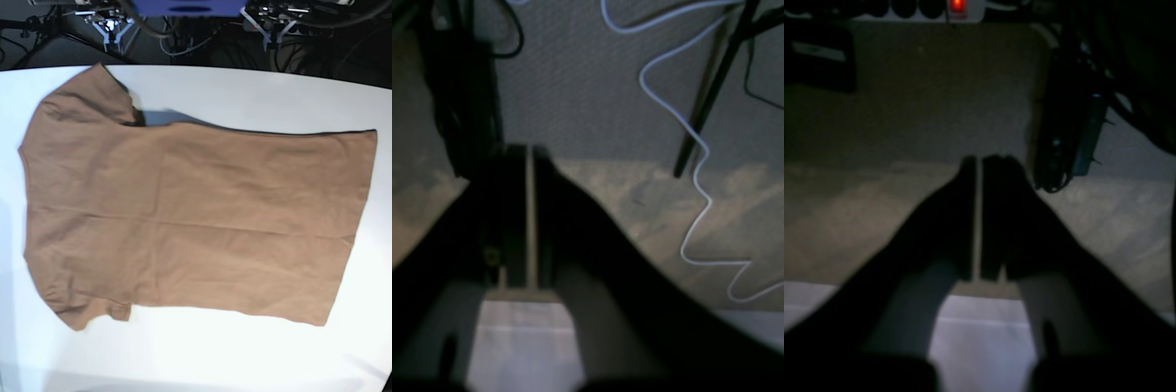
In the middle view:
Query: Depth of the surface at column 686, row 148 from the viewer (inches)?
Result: 26.3 in
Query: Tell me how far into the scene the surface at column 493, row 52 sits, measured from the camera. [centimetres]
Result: 48.3 cm
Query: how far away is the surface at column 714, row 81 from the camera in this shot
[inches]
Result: 22.7 in
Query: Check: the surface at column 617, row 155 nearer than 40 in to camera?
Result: yes
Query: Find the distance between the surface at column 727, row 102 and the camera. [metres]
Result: 0.611 m
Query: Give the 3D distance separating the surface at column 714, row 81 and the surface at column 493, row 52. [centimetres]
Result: 34.7 cm
